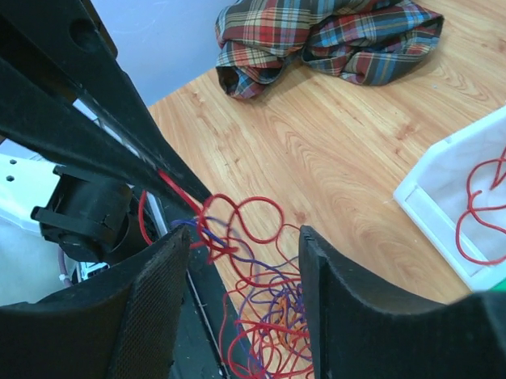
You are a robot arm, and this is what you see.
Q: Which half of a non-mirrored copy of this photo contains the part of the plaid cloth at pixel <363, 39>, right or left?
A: right
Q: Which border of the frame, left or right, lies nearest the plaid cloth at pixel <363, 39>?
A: right
